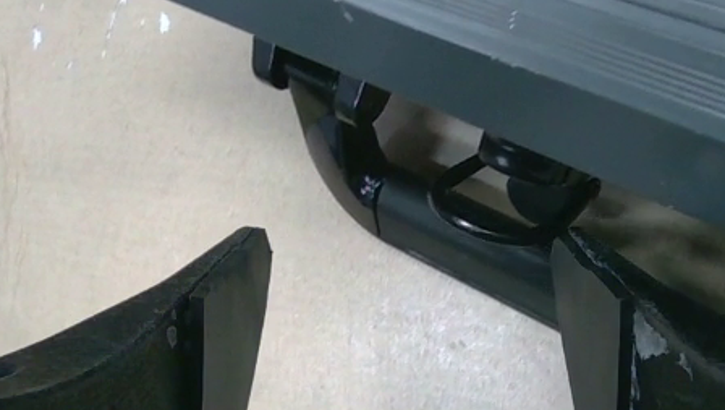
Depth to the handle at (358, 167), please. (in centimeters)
19.3 cm from the camera.
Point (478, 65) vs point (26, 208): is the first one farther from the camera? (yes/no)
No
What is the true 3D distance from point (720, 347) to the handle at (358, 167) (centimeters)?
Roughly 12.3 cm in a straight line.
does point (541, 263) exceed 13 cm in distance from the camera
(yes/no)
Yes
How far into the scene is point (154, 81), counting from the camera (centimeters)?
26.3 cm, roughly.
